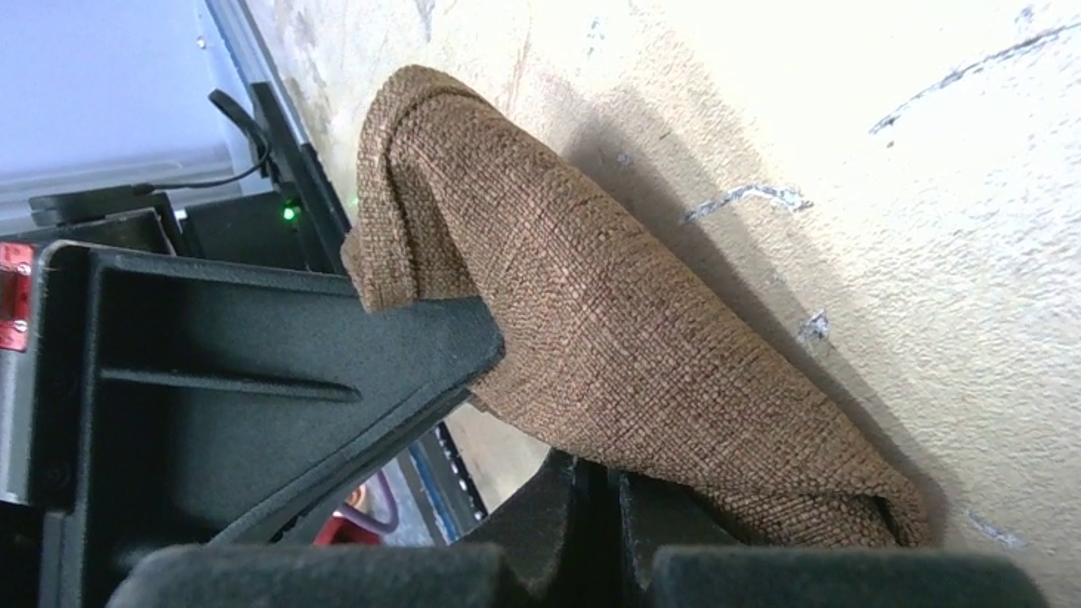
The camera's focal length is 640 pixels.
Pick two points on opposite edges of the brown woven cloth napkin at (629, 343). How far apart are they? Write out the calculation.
Physical size ≈ 3.8 cm
Edge pixels: (549, 441), (689, 271)
Size in pixels = √((689 - 549)² + (441 - 271)²) = 220 px
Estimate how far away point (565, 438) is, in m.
0.108
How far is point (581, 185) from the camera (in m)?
0.105
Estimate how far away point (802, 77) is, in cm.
8.9
